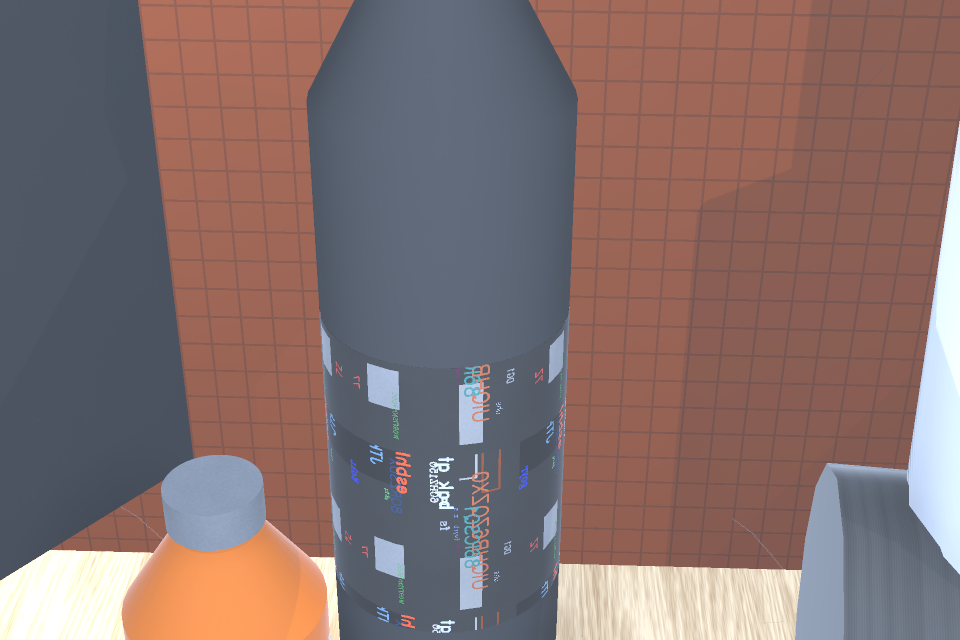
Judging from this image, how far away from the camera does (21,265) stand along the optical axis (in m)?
0.42

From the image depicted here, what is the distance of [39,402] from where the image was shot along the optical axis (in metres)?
0.44

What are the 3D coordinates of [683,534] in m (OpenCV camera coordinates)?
(0.101, 0.106, 0.712)

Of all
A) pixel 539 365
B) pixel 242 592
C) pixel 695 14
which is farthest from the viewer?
pixel 695 14

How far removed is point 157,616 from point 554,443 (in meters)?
0.16

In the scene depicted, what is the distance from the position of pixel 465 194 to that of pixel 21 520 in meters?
0.17

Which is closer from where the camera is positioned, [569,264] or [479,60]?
[479,60]

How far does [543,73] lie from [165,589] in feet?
0.64

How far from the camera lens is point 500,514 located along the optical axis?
1.659 feet

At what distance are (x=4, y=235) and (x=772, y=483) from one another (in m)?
0.41

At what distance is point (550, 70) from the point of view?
0.45 m

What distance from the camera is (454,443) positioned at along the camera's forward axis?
48.5cm

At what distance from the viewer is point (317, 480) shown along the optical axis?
0.70m

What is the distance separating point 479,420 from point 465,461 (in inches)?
0.67

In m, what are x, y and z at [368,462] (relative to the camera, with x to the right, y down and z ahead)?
(-0.039, 0.049, 0.499)

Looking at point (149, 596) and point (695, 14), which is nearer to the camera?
point (149, 596)

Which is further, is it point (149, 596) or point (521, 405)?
point (521, 405)

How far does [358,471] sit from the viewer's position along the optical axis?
0.51 meters

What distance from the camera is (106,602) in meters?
0.60

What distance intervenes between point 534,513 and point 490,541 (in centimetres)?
2.0

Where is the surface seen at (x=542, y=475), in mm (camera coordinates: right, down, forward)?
(22, 55, 513)

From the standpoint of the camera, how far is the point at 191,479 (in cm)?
43.0

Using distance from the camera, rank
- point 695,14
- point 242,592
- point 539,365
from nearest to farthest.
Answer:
1. point 242,592
2. point 539,365
3. point 695,14
